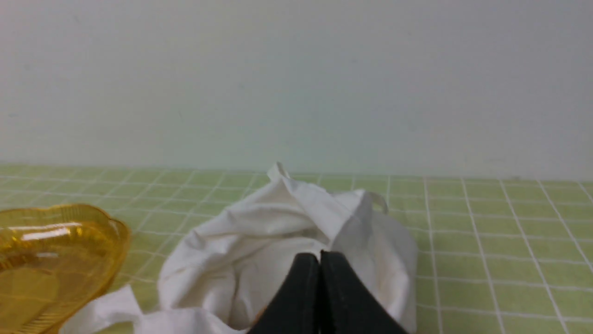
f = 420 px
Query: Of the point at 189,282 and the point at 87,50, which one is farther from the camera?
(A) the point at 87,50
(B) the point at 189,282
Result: A
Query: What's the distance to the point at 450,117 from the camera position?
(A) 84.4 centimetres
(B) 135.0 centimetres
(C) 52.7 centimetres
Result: C
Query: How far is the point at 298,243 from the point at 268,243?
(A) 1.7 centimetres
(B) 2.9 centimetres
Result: B
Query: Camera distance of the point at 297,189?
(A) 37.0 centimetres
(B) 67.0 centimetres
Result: A
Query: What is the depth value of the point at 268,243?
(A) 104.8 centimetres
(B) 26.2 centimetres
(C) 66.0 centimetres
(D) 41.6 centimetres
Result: D
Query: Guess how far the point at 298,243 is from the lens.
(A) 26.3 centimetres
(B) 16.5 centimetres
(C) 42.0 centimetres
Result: C
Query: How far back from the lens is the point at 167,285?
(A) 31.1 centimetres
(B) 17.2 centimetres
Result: A
